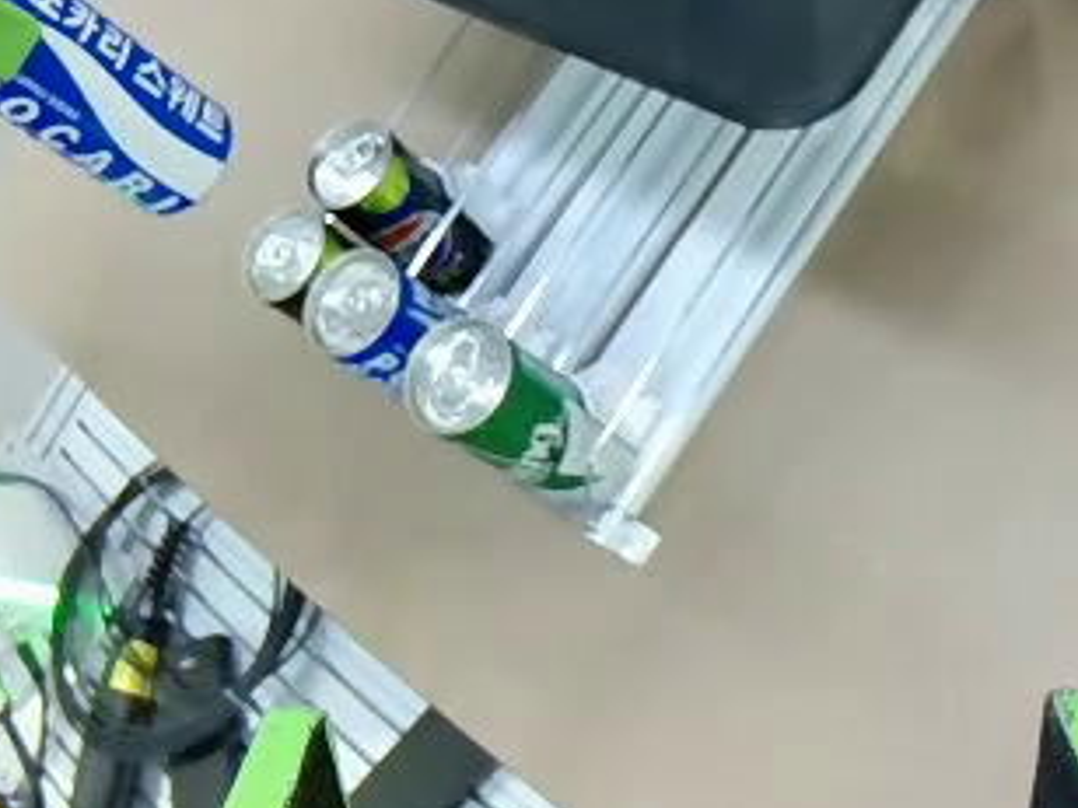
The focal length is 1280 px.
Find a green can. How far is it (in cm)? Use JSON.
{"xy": [481, 386], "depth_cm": 51.3}
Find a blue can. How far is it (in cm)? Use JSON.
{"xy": [68, 71], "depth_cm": 39.2}
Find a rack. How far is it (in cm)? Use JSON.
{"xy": [652, 225], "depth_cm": 67.8}
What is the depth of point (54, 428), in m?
1.007
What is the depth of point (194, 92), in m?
0.457
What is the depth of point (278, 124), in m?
0.828
